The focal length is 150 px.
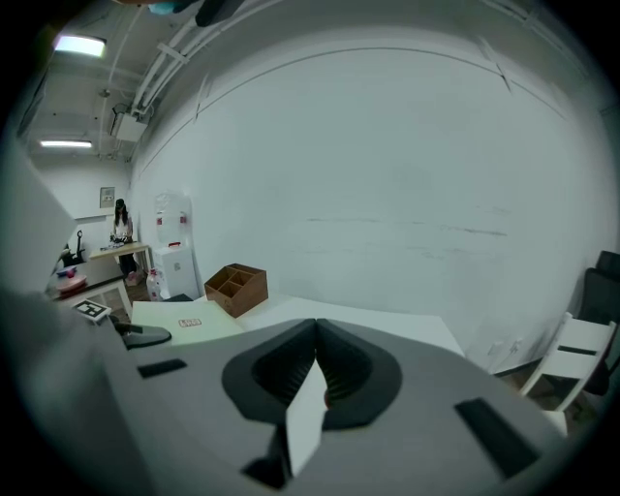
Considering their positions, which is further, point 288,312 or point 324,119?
point 324,119

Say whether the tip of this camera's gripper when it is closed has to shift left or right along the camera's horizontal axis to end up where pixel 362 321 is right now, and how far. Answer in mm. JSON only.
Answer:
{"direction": "right", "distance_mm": 175}

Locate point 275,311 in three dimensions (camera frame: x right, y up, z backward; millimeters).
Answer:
(-126, -231, -479)

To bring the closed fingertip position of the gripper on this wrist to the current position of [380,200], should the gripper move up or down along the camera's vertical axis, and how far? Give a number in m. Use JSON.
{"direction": "up", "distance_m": 0.248}

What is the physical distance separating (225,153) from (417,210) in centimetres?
120.2

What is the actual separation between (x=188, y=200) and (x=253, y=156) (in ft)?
2.722

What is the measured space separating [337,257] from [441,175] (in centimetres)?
59.7

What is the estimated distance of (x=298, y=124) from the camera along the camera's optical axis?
64.4 centimetres

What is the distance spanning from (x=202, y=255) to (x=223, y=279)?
73.6 cm

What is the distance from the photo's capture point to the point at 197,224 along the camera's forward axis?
1039mm

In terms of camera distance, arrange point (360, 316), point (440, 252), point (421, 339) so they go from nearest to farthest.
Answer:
1. point (421, 339)
2. point (360, 316)
3. point (440, 252)

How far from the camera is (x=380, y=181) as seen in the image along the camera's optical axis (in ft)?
1.855

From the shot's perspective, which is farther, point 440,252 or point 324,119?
point 324,119

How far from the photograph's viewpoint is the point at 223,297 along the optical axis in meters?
0.425

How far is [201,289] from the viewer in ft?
3.763

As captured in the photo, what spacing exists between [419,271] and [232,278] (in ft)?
2.547

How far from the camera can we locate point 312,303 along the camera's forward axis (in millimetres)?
541

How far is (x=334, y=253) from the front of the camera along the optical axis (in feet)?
2.214

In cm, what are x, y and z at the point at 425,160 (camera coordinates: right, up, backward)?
(49.3, 36.9, -48.4)

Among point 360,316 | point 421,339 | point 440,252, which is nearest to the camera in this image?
point 421,339

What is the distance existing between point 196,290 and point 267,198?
3.806 ft

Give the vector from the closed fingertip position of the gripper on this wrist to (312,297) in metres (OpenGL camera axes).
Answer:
(0.011, -0.222, -0.637)

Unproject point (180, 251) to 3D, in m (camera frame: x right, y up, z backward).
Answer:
(-1.132, -0.050, -1.016)

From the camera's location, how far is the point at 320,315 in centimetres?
47.2

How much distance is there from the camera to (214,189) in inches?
35.82

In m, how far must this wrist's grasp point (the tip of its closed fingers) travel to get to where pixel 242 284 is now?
0.504

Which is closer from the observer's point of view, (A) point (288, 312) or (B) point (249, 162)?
(A) point (288, 312)
